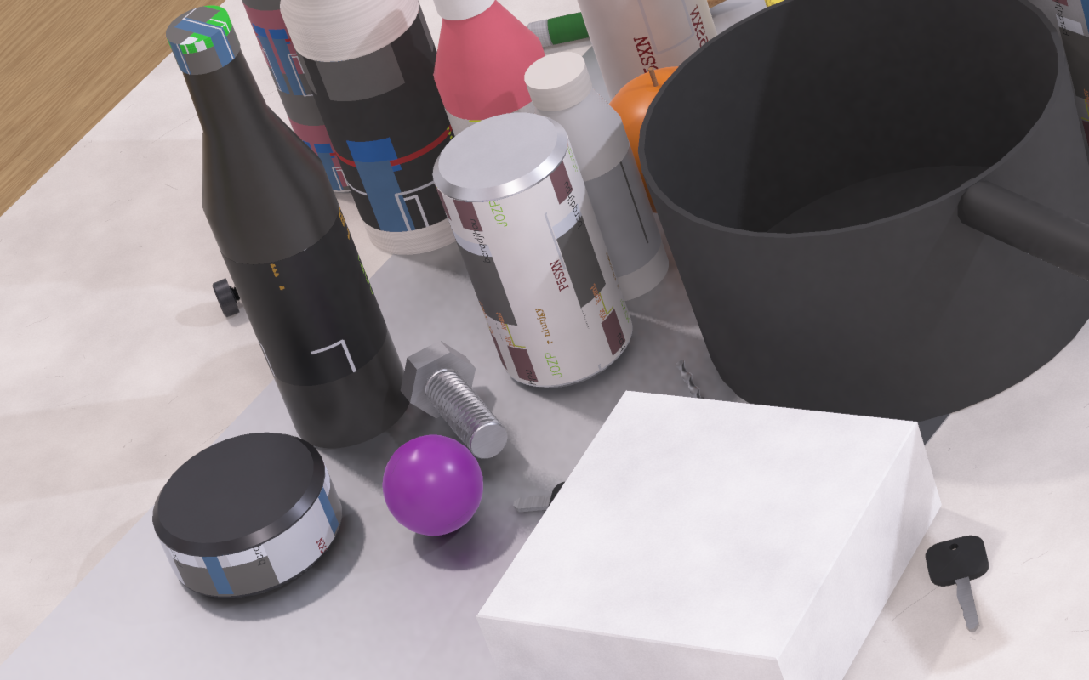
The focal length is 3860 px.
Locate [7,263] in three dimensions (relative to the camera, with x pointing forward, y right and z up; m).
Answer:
(2.079, -0.289, 0.041)

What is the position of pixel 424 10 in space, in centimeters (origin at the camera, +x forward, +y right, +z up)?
(216.0, -6.7, 18.4)

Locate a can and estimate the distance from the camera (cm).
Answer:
[247, 515], 178.6 cm

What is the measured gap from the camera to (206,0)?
4162 millimetres

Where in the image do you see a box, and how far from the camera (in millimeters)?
(715, 546), 1651 millimeters

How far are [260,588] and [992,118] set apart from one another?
0.42 meters

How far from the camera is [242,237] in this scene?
1.79 meters

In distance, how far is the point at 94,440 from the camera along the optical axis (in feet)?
6.33

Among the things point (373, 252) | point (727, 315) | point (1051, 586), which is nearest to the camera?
point (1051, 586)

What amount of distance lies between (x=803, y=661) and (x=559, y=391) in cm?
28.7

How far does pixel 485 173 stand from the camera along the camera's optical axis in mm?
1792

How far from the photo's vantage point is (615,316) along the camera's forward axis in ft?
6.05

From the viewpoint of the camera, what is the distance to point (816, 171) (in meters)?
1.90

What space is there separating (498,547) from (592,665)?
0.14 meters

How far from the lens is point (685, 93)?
1.83 m

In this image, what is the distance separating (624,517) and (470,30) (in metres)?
0.30

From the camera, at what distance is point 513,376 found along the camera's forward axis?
1.86 metres

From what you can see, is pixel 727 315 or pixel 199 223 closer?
pixel 727 315
